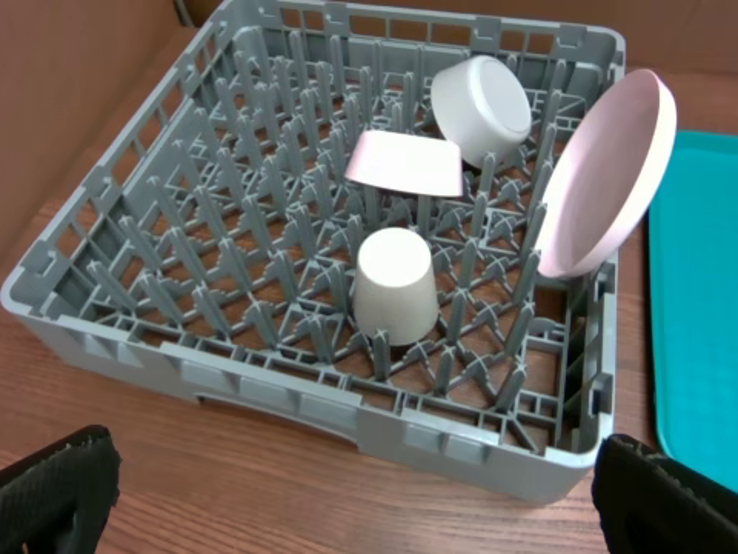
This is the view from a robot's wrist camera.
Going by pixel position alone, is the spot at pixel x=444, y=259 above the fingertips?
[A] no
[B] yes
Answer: [B] yes
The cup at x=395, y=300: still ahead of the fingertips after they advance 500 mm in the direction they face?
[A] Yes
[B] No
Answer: [B] No
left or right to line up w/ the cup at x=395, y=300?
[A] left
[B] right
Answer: [B] right
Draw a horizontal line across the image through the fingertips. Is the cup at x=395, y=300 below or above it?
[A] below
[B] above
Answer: [B] above
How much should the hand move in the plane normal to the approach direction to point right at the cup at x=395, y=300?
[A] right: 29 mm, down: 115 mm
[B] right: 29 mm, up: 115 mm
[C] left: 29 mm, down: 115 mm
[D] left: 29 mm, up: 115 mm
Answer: [A] right: 29 mm, down: 115 mm
